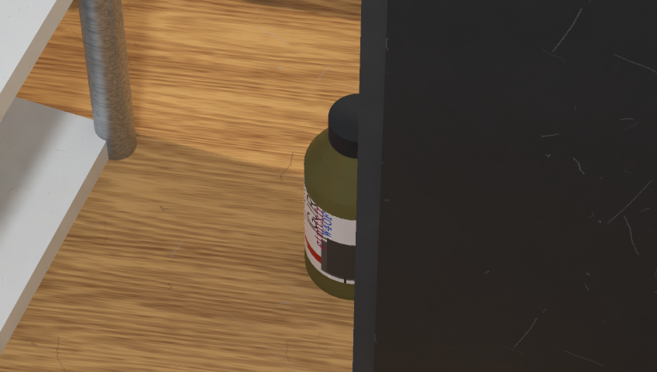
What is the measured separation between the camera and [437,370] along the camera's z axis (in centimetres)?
90.1

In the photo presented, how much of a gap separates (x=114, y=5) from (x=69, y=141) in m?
0.109

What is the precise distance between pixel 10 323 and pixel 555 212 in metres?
0.379

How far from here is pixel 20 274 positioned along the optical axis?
3.596ft

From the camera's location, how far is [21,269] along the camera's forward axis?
3.603ft

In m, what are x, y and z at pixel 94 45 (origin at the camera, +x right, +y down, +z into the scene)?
(-0.118, -0.071, 1.088)

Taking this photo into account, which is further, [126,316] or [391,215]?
[126,316]

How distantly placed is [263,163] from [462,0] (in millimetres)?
452

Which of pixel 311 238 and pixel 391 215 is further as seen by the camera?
pixel 311 238

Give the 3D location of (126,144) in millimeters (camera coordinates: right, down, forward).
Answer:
(-108, -22, 1155)

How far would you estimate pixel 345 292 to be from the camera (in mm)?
1102

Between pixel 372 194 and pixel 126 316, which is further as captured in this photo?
pixel 126 316

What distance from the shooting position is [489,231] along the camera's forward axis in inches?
32.23

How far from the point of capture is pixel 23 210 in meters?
1.121

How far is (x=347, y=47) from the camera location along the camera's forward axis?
121.1 cm

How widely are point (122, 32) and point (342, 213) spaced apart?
0.492ft

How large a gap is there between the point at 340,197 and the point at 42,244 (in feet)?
0.552

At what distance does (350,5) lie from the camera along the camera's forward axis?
123.1 centimetres

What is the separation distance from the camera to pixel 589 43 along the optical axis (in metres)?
0.727

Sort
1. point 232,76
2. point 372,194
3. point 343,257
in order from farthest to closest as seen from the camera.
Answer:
point 232,76, point 343,257, point 372,194

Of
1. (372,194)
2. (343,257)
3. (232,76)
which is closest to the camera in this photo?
(372,194)

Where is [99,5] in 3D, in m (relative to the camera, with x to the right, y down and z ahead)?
(-0.113, -0.089, 1.063)

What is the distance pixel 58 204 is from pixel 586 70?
1.481ft
